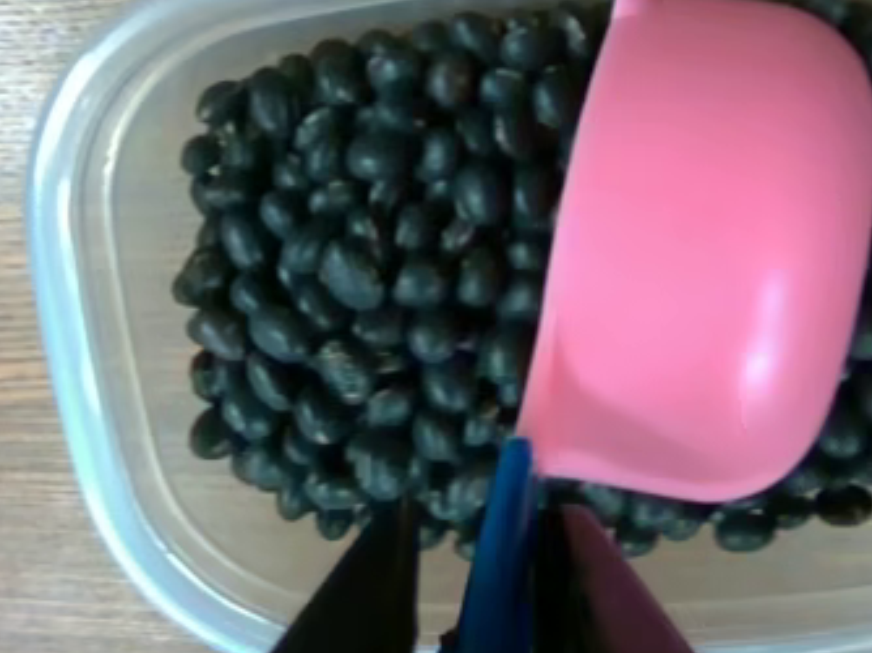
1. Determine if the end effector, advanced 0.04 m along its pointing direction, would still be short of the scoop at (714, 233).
no
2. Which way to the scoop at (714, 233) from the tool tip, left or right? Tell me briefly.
In this image, the scoop at (714, 233) sits on the gripper's right.
